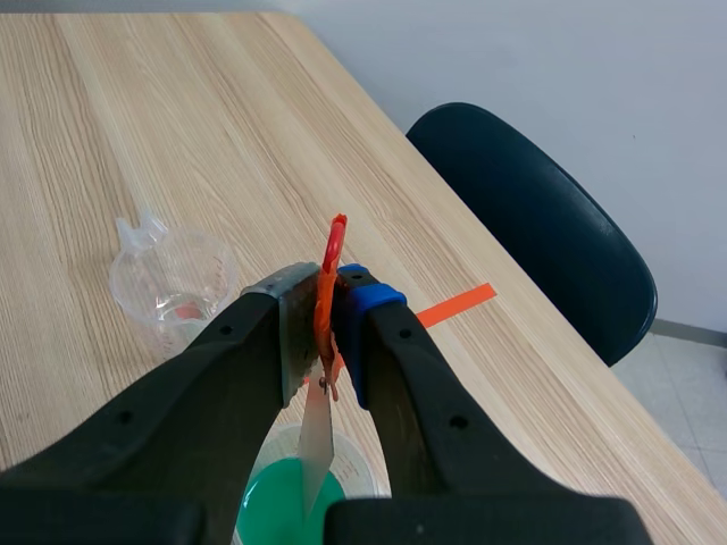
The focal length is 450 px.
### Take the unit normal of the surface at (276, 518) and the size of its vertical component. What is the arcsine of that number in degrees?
approximately 76°

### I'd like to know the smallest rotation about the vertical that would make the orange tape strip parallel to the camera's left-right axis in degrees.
approximately 31°

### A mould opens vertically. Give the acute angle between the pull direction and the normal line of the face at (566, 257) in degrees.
approximately 59°

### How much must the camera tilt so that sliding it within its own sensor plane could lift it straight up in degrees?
approximately 51°

